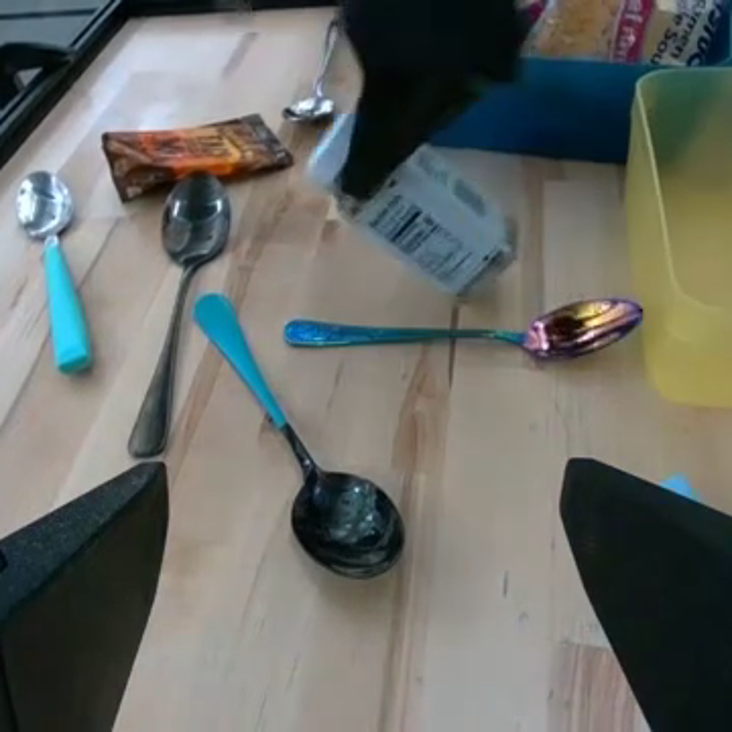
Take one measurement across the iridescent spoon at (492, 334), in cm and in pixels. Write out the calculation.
Real size ≈ 15.8 cm
Endpoints: (310, 347), (635, 325)
Size in pixels = sqrt((635 - 310)^2 + (347 - 325)^2) = 326 px
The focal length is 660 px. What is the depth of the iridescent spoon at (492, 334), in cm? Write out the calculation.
Distance from the camera = focal length * real size / size in pixels = 660 * 15.8 / 326 = 32.0 cm
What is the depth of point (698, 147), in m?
0.382
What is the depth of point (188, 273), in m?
0.397
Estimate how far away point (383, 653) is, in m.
0.245
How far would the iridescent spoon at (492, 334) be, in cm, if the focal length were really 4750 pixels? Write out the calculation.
Distance from the camera = focal length * real size / size in pixels = 4750 * 15.8 / 326 = 230.2 cm
